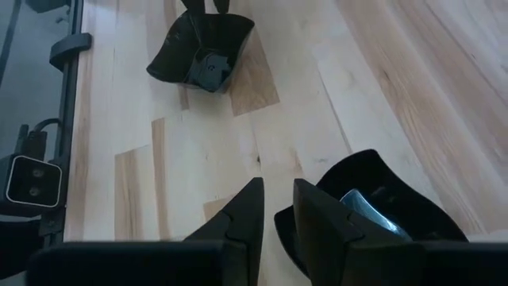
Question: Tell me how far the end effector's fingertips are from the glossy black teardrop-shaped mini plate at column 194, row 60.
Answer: approx 7.4in

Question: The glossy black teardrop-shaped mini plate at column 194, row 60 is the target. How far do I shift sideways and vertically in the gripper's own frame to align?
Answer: left: 2.7in and up: 1.7in

